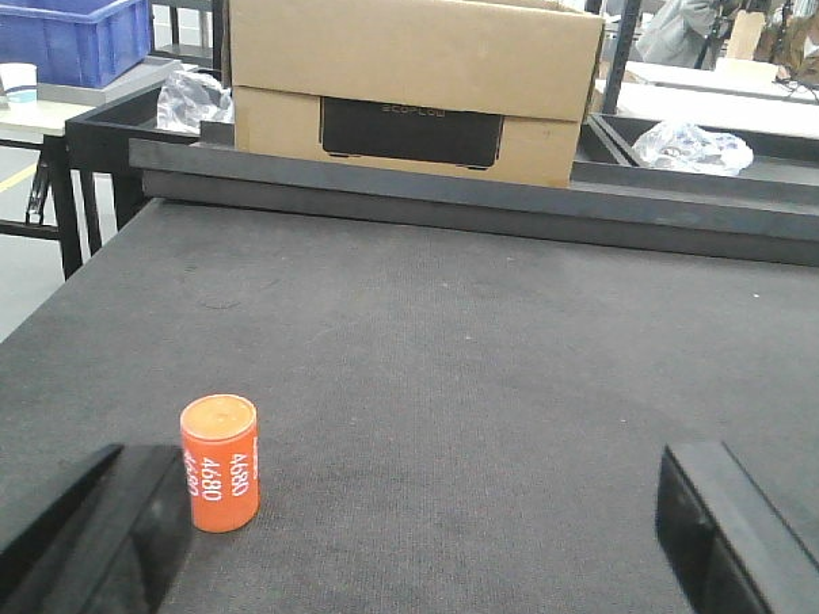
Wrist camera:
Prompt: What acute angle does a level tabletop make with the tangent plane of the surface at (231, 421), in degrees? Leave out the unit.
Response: 1

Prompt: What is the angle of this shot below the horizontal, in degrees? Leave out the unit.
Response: 29

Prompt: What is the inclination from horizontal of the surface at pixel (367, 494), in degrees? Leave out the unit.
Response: 0

